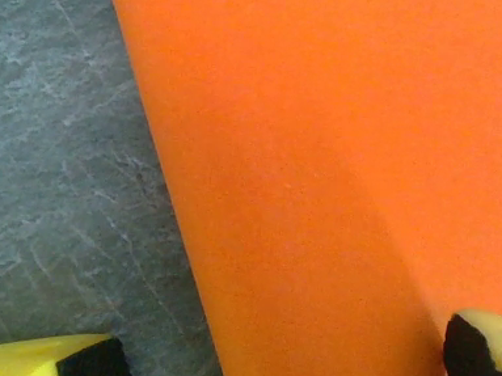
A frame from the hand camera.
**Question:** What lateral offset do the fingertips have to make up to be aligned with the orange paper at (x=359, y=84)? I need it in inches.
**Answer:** It's 0.7 in to the right.

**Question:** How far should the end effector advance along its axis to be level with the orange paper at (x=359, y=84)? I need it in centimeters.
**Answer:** About 1.9 cm, forward only.

